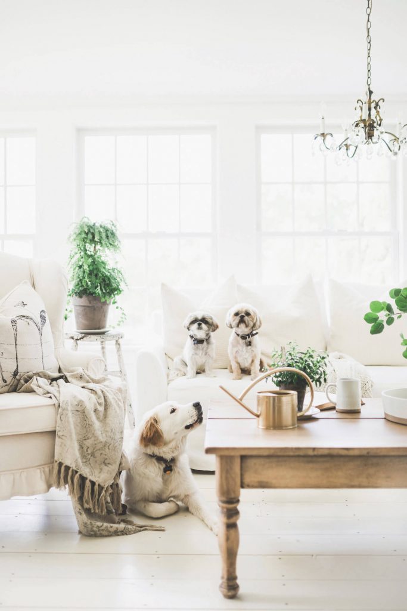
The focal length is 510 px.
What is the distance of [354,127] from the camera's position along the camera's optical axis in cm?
255

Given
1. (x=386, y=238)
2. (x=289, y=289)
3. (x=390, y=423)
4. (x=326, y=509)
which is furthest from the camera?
(x=386, y=238)

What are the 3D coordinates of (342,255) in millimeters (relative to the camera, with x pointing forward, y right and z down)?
(4242, 1170, -418)

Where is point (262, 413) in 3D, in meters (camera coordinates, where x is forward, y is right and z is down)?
(1.66, 0.19, 0.35)

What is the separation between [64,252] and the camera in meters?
4.15

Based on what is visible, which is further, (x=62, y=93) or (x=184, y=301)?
(x=62, y=93)

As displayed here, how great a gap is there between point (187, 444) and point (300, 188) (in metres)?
2.51

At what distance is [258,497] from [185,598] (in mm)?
839

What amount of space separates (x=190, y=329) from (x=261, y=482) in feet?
4.80

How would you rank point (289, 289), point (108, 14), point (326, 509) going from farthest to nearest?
point (289, 289) → point (108, 14) → point (326, 509)

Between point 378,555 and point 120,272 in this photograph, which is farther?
point 120,272

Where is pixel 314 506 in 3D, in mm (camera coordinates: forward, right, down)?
(2184, 479, 866)

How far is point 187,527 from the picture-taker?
197 centimetres

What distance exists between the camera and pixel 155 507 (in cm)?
204

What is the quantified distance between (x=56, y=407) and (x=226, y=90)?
2.95 meters

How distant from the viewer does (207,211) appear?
4.28 meters

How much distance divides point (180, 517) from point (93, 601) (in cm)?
62

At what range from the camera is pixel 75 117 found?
415 cm

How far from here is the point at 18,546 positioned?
6.11 ft

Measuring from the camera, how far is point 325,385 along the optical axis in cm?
272

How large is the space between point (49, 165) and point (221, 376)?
244cm

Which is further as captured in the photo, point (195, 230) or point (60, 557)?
point (195, 230)

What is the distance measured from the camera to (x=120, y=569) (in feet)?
5.50
